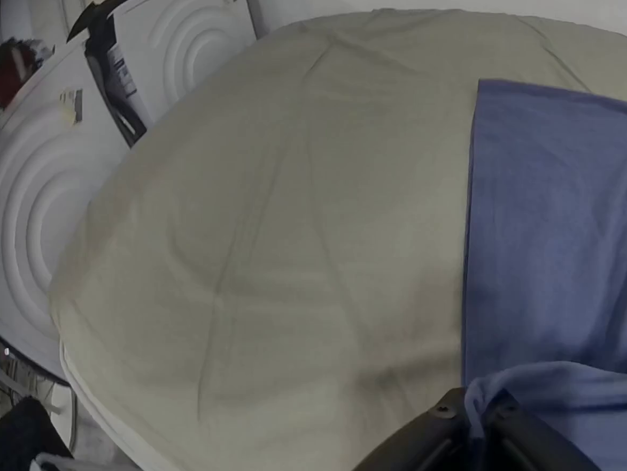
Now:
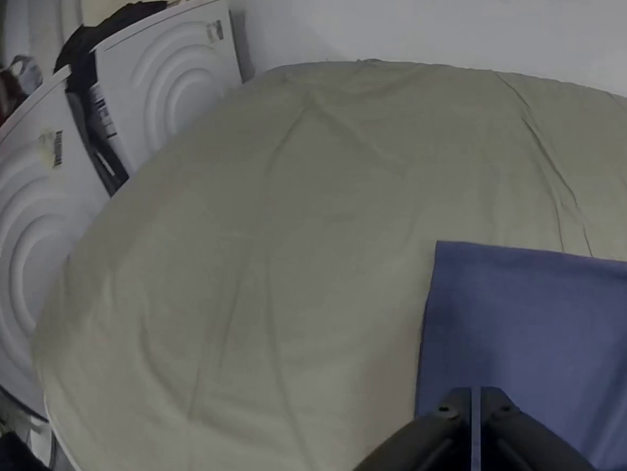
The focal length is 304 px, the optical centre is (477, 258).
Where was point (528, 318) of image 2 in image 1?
[567, 179]
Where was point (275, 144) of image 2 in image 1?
[304, 71]
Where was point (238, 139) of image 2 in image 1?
[266, 73]
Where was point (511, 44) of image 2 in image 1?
out of view
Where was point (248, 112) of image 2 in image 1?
[272, 54]
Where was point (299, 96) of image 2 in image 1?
[322, 38]
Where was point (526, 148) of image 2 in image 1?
[548, 64]
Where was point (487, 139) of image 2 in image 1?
[511, 57]
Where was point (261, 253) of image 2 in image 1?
[300, 144]
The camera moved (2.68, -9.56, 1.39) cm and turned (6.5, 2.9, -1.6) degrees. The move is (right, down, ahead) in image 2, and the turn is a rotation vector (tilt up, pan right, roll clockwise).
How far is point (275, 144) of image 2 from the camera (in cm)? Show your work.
In image 1: (304, 71)
Lens distortion: too large to triangulate
Depth ≈ 41.7 cm
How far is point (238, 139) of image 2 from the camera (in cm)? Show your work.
In image 1: (266, 73)
Lens distortion: too large to triangulate
Depth ≈ 42.3 cm
